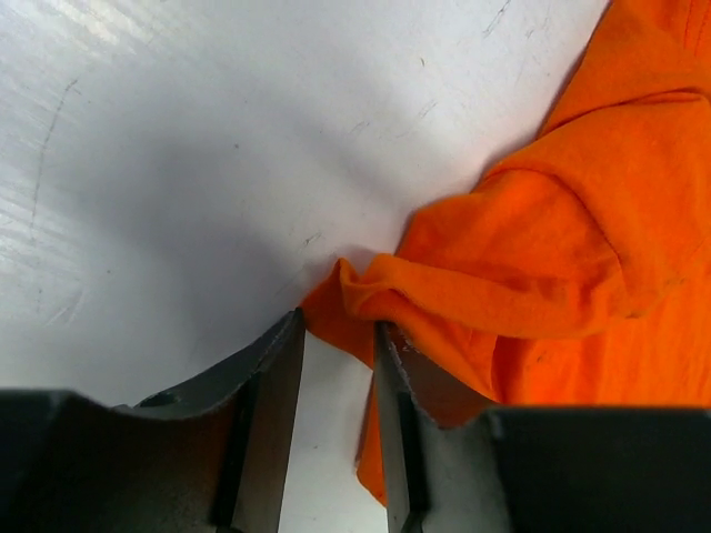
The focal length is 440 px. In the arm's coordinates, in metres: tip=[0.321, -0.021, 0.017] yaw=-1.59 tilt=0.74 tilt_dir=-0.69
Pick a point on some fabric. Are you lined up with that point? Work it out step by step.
Fabric: at (551, 285)
Where the gripper would land if it went straight down: (331, 317)
Gap right in the image ≈ 0.073 m
Gap up in the image ≈ 0.009 m
Image right, in the arm's axes = (cos(yaw), sin(yaw)) = (cos(-1.59), sin(-1.59)) = (-0.019, -1.000)
Image up, in the arm's axes = (-sin(yaw), cos(yaw)) = (1.000, -0.019)
Move = gap right × image right + gap up × image up = 0.073 × (-0.019, -1.000) + 0.009 × (1.000, -0.019) = (0.008, -0.073) m
Target = tip + move = (0.321, -0.021) + (0.008, -0.073) = (0.329, -0.094) m
Length of the move = √(0.008² + (-0.073)²) = 0.073 m
Lined up (within 0.02 m)? 0.073 ≥ 0.02, so no
